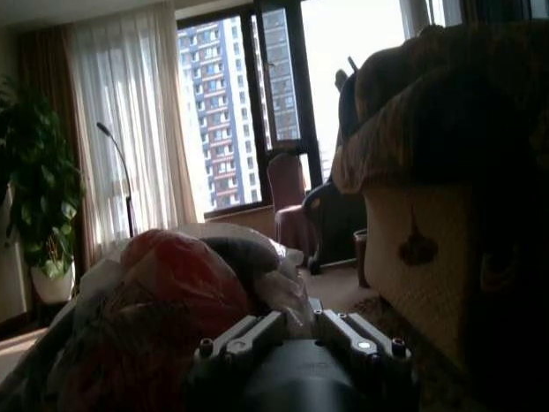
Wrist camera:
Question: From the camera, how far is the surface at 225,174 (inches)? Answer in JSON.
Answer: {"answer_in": 131.5}

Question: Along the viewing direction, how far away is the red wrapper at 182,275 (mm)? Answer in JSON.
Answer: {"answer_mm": 216}

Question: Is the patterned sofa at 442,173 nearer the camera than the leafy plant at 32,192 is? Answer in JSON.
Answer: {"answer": true}

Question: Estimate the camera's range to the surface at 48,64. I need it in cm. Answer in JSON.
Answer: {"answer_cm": 304.9}

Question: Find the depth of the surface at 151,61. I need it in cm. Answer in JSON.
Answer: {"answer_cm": 317.3}

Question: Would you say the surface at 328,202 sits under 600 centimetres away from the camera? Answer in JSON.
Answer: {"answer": true}

